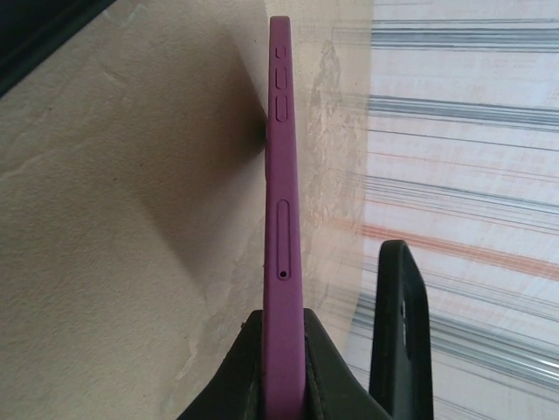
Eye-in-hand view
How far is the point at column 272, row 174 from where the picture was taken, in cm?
About 8.7cm.
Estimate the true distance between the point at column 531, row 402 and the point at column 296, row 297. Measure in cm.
I'd say 86.5cm.
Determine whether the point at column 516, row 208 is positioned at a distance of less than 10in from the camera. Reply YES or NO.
NO
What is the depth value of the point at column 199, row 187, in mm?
Roughly 134mm.
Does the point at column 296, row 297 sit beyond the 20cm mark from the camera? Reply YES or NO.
NO
